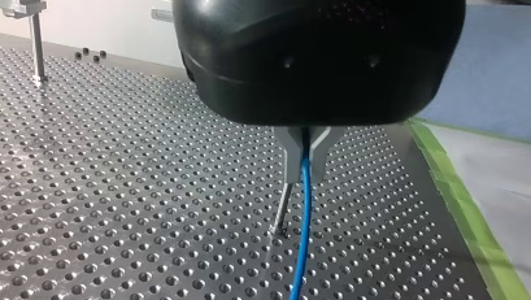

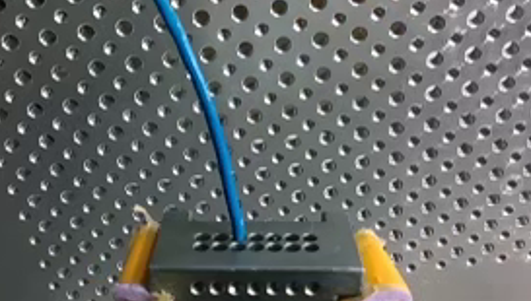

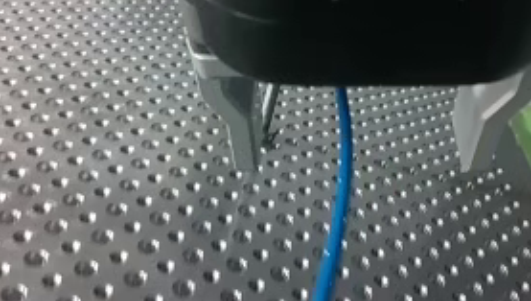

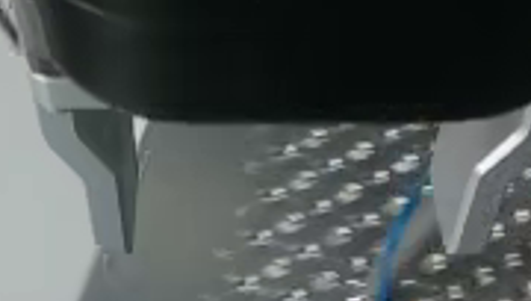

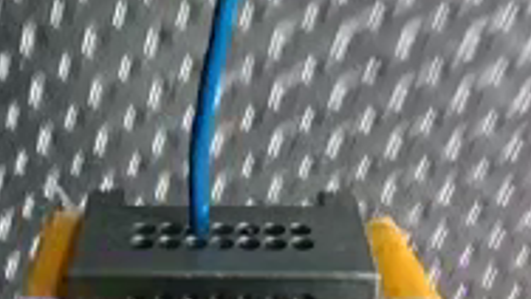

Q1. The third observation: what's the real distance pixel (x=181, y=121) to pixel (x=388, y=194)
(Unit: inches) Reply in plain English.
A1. Pixel (x=388, y=194) lies at a distance from pixel (x=181, y=121) of about 5.3 inches.

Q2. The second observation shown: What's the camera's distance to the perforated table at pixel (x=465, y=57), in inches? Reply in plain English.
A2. The depth at the perforated table at pixel (x=465, y=57) is 12.4 inches.

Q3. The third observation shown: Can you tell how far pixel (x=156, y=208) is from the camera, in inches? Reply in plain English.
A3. From where the picture was taken, pixel (x=156, y=208) is about 11.4 inches away.

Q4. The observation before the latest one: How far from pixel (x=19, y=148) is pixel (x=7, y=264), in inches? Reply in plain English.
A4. The vector from pixel (x=7, y=264) to pixel (x=19, y=148) has a length of 2.0 inches.

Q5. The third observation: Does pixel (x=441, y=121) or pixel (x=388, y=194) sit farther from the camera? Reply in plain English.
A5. Between pixel (x=388, y=194) and pixel (x=441, y=121), the one that lies farther from the camera is pixel (x=441, y=121).

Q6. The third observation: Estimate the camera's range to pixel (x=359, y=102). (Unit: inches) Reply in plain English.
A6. The camera sees pixel (x=359, y=102) at a depth of 17.7 inches.

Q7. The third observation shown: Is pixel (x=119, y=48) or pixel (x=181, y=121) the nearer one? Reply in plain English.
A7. Weighing pixel (x=119, y=48) against pixel (x=181, y=121) for camera distance, the nearer is pixel (x=181, y=121).

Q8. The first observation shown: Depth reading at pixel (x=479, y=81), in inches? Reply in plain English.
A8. The distance between the lens and pixel (x=479, y=81) is 36.2 inches.

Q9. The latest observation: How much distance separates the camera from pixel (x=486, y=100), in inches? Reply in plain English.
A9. The range from the camera to pixel (x=486, y=100) is 11.1 inches.

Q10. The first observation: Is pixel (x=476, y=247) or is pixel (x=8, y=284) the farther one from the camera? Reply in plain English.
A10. Between pixel (x=476, y=247) and pixel (x=8, y=284), the object deeper in the scene is pixel (x=476, y=247).

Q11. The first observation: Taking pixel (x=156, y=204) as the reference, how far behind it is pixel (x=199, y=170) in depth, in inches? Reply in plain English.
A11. Relative to the camera, pixel (x=199, y=170) is deeper than pixel (x=156, y=204) by 2.5 inches.

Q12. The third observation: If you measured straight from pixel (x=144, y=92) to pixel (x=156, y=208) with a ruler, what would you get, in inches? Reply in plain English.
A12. Pixel (x=156, y=208) lies at a distance from pixel (x=144, y=92) of about 4.6 inches.

